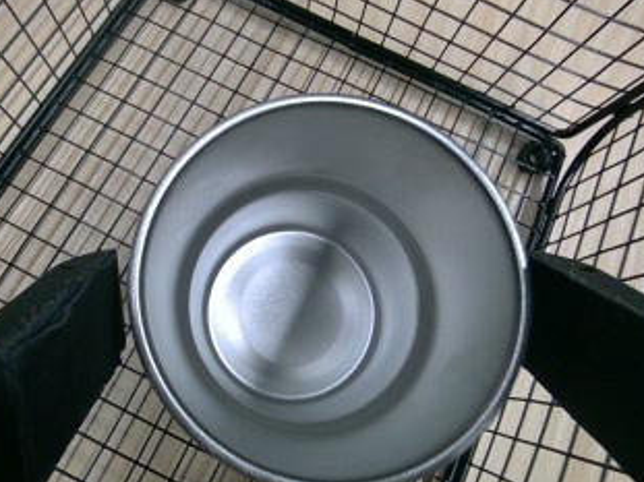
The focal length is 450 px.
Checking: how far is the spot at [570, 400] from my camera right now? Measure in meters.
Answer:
approximately 0.081 meters
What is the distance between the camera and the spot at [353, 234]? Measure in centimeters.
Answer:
approximately 11.4 centimeters
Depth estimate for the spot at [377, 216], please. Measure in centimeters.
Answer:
approximately 11.1 centimeters
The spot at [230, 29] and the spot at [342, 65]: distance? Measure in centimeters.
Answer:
approximately 5.4 centimeters
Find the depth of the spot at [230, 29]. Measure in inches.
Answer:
approximately 7.9 inches
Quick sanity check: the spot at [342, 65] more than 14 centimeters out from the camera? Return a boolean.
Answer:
true
